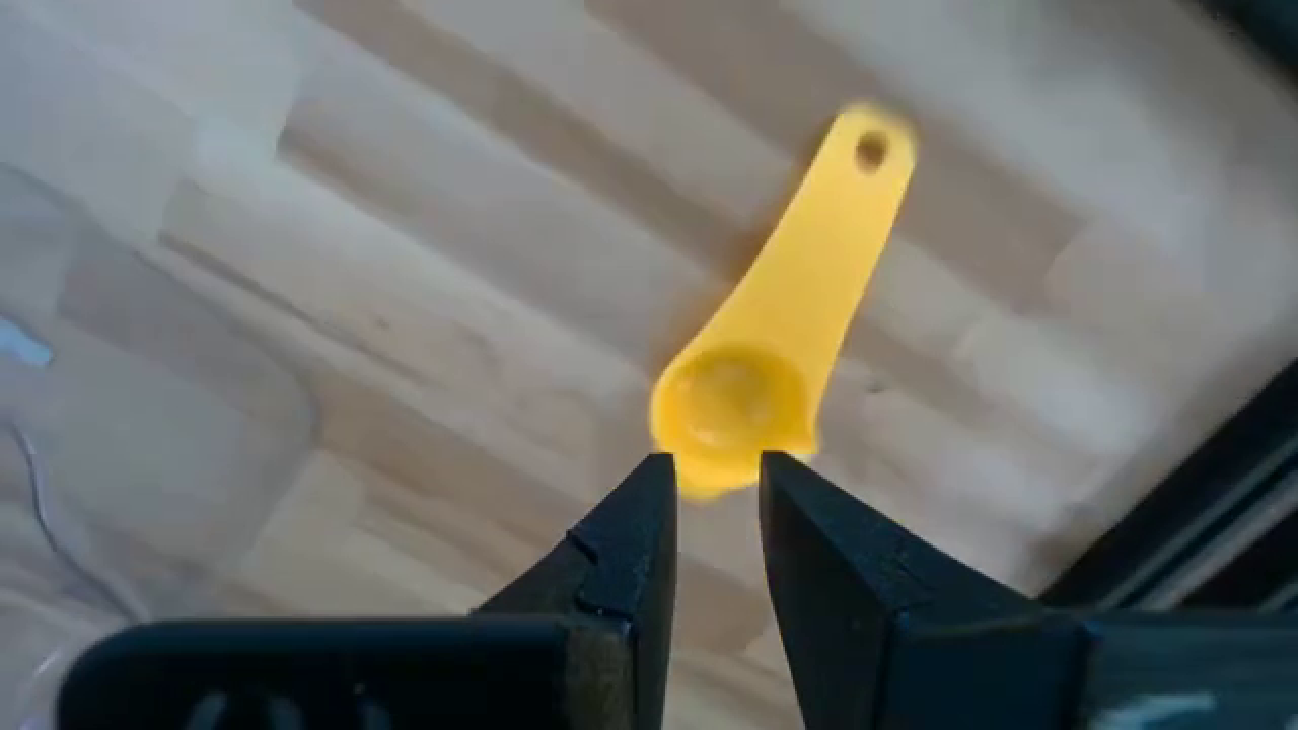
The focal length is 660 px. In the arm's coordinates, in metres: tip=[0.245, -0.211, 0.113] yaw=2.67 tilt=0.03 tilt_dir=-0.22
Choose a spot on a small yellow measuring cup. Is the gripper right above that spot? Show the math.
Small yellow measuring cup: pixel (745, 378)
Spot straight below the gripper: (703, 293)
Offset right in the image ≈ 0.014 m
Offset up in the image ≈ -0.024 m
Image right, in the arm's axes = (cos(yaw), sin(yaw)) = (cos(2.67), sin(2.67)) = (-0.891, 0.454)
Image up, in the arm's axes = (-sin(yaw), cos(yaw)) = (-0.454, -0.891)
Move = offset right × image right + offset up × image up = 0.014 × (-0.891, 0.454) + (-0.024) × (-0.454, -0.891) = (-0.002, 0.028) m
New position = tip + move = (0.245, -0.211) + (-0.002, 0.028) = (0.243, -0.183) m
Distance to move = √((-0.002)² + 0.028²) = 0.028 m
Lined up (within 0.02 m)? 0.028 ≥ 0.02, so no
